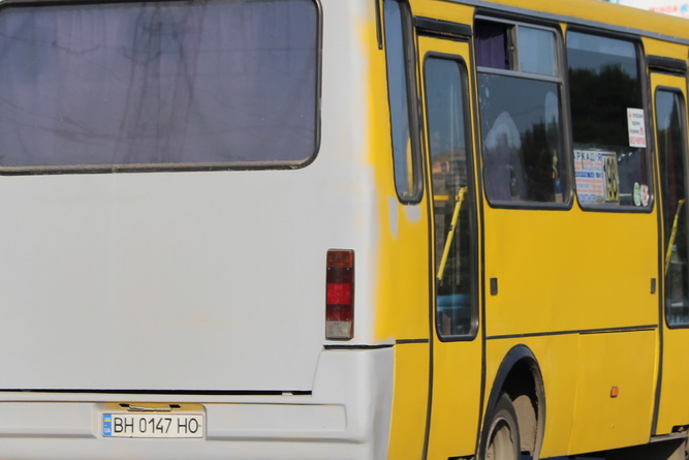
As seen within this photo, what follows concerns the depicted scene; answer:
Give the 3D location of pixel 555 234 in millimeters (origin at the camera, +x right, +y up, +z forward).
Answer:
(1090, -21, 8937)

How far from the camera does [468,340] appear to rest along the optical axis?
8.04 meters

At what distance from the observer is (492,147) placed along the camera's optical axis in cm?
846

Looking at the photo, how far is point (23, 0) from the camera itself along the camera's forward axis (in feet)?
26.5

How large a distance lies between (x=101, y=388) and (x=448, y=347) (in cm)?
157

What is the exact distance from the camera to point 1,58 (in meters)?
8.10

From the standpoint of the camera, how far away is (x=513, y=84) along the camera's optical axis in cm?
877

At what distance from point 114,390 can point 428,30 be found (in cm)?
218

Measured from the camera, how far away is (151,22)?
25.7ft

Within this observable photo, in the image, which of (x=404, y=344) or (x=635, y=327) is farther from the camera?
(x=635, y=327)

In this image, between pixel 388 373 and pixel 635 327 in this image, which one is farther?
pixel 635 327

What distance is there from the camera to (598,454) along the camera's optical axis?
32.5 ft

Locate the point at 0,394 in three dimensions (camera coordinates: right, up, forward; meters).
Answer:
(-1.56, -0.74, 7.86)

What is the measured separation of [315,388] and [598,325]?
2550 mm

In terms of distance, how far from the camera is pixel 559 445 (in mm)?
9061

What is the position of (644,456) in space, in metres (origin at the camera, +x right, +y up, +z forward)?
(1.86, -1.40, 10.78)

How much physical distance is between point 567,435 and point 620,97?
80.7 inches

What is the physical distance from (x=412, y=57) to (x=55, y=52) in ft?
5.44

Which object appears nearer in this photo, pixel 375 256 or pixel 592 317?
pixel 375 256

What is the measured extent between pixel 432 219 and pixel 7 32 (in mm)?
2193

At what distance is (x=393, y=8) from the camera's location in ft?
25.4
